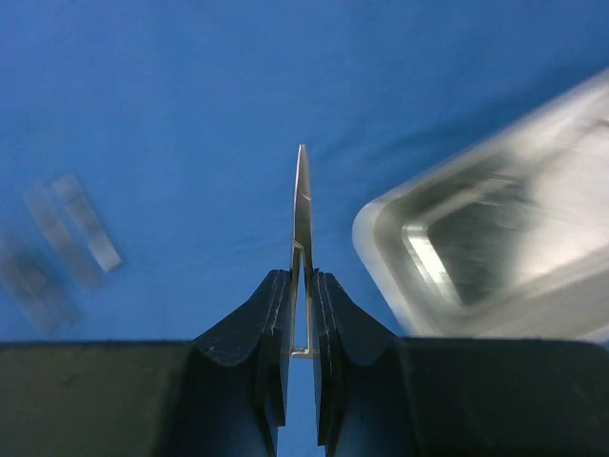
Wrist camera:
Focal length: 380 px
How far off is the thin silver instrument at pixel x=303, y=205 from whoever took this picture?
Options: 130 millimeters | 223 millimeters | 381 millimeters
130 millimeters
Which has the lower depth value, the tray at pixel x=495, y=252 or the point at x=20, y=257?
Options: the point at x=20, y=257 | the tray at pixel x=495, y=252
the tray at pixel x=495, y=252
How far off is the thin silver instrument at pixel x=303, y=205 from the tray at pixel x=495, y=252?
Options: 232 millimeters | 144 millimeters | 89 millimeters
232 millimeters
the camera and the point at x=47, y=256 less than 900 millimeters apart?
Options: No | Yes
Yes
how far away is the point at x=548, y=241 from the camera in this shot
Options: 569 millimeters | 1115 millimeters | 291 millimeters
291 millimeters
